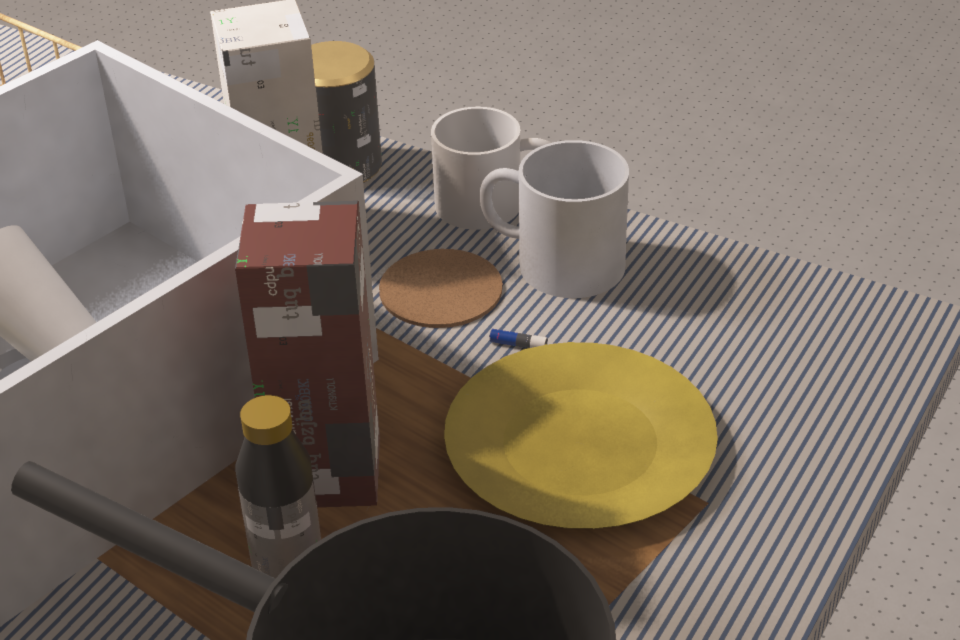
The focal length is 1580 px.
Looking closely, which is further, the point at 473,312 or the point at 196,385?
the point at 473,312

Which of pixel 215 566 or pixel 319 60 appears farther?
pixel 319 60

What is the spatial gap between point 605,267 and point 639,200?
1712mm

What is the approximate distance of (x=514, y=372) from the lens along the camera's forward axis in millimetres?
1178

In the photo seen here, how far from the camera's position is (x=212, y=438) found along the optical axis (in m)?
1.101

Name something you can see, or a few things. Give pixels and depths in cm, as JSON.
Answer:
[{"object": "coaster", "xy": [440, 288], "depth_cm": 127.4}, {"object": "bottle", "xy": [275, 486], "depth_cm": 96.4}]

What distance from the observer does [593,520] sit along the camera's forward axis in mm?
1056

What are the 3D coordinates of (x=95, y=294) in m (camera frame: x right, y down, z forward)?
(-0.311, -0.021, 1.280)

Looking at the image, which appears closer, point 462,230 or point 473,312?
point 473,312

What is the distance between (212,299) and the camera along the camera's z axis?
1.042 meters

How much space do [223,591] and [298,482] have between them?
0.102 m

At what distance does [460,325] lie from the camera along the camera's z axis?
124.3cm

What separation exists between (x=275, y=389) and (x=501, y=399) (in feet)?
0.663

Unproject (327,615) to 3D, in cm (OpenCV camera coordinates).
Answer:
(-9.1, 17.6, 94.3)

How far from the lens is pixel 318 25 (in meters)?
3.505

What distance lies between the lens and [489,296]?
1.264 metres

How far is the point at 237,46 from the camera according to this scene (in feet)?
3.936

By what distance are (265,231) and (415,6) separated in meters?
2.654
